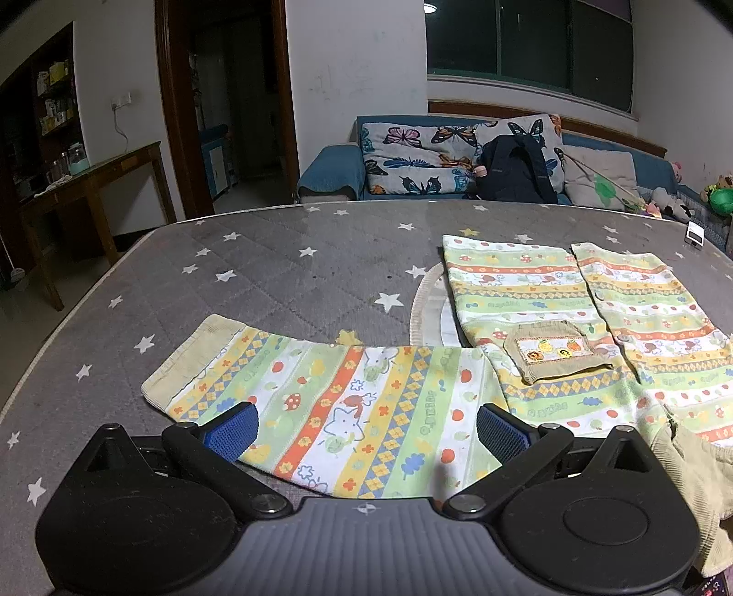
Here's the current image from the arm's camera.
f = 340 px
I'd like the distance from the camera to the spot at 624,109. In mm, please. approx. 1942 mm
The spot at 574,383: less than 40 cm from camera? yes
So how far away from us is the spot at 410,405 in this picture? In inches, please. approx. 8.2 in
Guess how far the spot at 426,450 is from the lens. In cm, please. approx. 18.2 cm
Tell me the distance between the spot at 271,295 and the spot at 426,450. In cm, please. approx. 21.7 cm
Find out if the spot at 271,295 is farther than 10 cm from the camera yes
